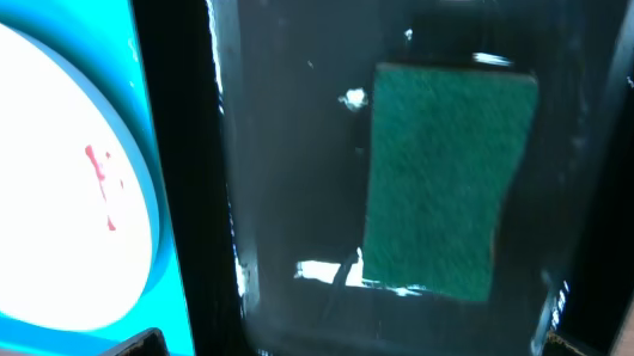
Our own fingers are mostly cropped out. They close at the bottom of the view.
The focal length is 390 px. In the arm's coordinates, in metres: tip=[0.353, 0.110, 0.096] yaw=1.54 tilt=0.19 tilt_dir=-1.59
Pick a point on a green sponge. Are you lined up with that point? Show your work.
Green sponge: at (452, 115)
Where the gripper would land: (387, 219)
Gap right in the picture ≈ 0.023 m
Gap up in the picture ≈ 0.045 m
Picture right, in the arm's axes = (cos(yaw), sin(yaw)) = (cos(1.54), sin(1.54)) = (0.031, 1.000)
Picture up, in the arm's axes = (-sin(yaw), cos(yaw)) = (-1.000, 0.031)
Move = gap right × picture right + gap up × picture up = 0.023 × (0.031, 1.000) + 0.045 × (-1.000, 0.031) = (-0.044, 0.024) m
New position = tip + move = (0.353, 0.110) + (-0.044, 0.024) = (0.309, 0.134) m
Length of the move = √((-0.044)² + 0.024²) = 0.050 m
Lined up (within 0.02 m)? 0.050 ≥ 0.02, so no
